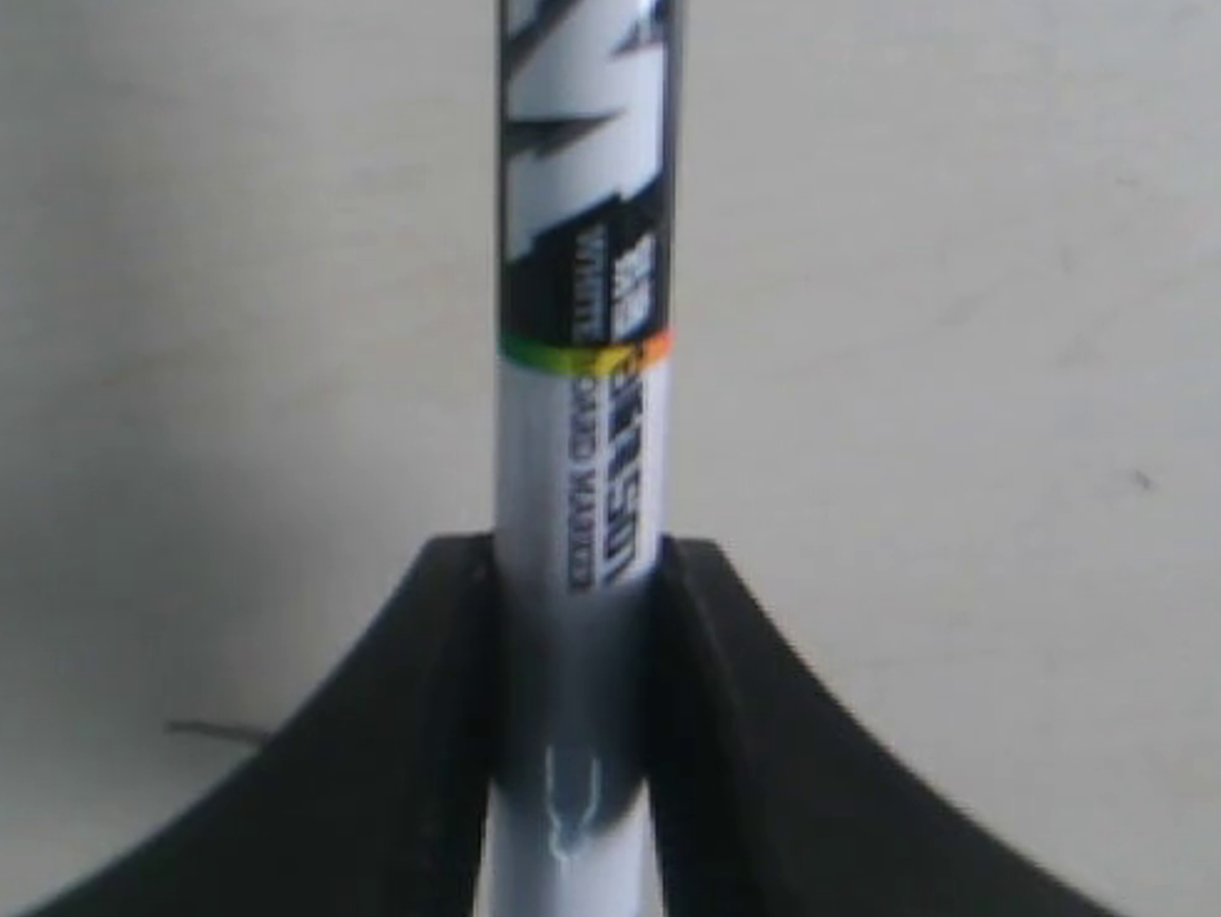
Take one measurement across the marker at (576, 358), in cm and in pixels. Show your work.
Real size ≈ 1.3 cm
Endpoints: (500, 358), (669, 359)
Apparent size = √((669 - 500)² + (359 - 358)²) = 169 px
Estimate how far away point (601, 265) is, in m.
0.09
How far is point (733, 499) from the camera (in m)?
0.14
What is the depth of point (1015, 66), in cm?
13.3
